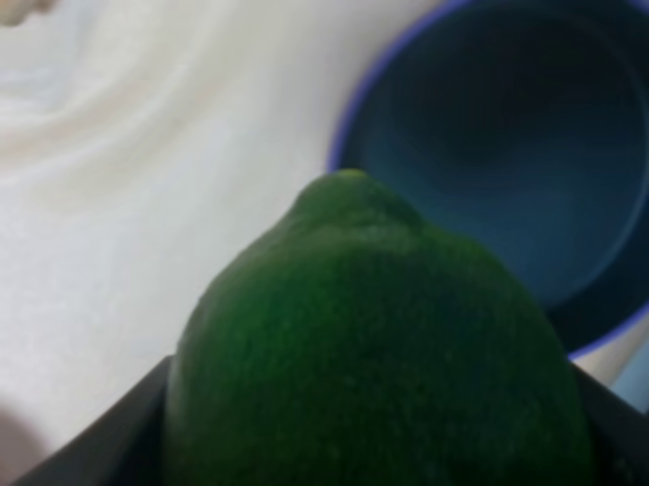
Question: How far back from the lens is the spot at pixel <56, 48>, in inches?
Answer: 8.9 in

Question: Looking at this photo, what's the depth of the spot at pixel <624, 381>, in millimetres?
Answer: 294 mm

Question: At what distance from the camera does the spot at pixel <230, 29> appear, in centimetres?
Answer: 22.9 cm

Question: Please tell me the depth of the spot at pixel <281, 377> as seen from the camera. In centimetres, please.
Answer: 7.2 cm

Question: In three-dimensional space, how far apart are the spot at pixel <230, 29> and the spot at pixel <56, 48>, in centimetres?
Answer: 6.3 cm

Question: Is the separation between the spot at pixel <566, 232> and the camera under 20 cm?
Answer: no

